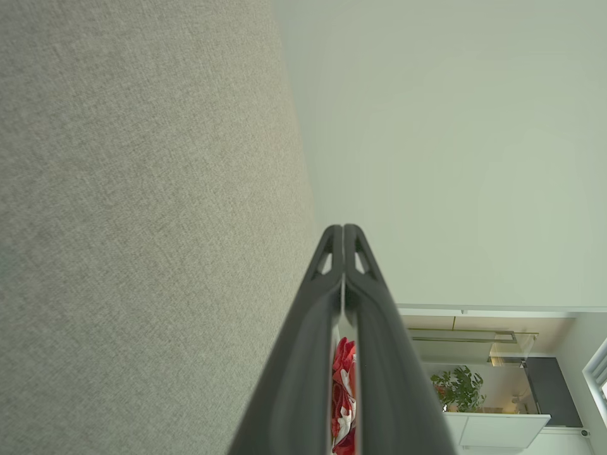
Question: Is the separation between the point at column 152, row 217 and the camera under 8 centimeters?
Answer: Nope

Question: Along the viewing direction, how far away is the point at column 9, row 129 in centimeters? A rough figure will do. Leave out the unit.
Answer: 11

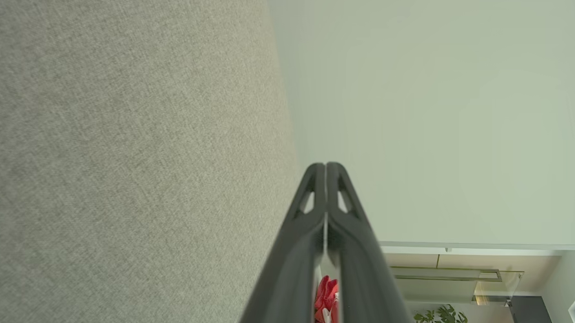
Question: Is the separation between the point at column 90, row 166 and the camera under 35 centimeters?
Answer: Yep

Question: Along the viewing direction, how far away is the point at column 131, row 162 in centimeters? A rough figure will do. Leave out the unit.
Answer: 16

